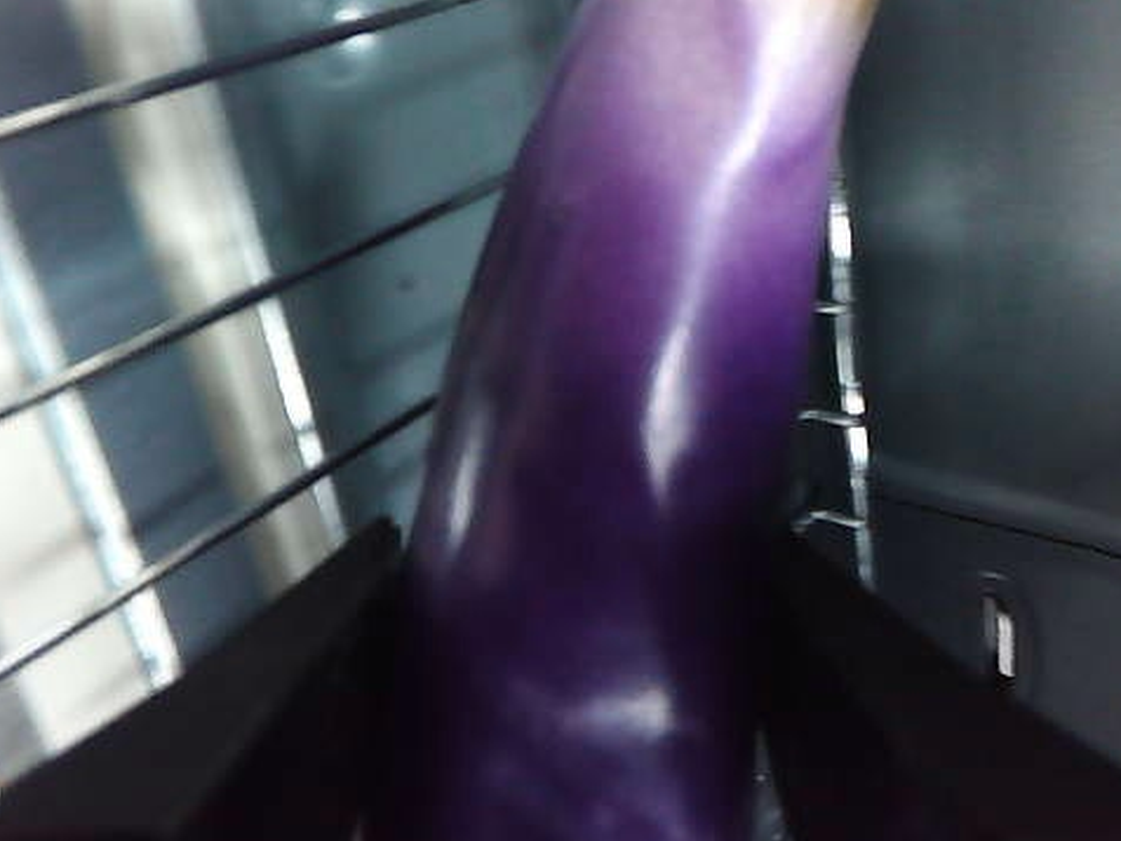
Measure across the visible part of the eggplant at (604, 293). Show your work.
Real span ≈ 3.4 cm
Edges: (477, 274), (810, 324)
Span in pixels = √((810 − 477)² + (324 − 274)²) = 337 px
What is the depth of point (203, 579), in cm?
19.6
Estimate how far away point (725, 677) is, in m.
0.096
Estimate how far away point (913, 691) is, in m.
0.081
